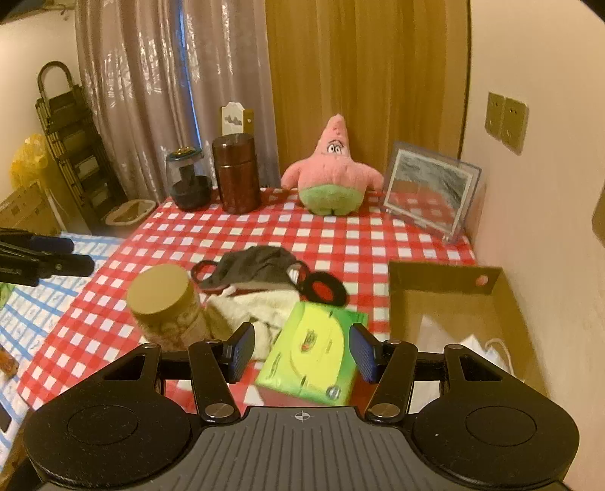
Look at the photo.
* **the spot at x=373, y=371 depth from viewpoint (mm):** 103
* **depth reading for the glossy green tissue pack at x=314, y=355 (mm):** 294
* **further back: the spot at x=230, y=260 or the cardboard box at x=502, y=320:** spot at x=230, y=260
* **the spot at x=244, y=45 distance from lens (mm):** 1232
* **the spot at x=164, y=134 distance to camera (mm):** 1649
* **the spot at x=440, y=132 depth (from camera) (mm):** 622
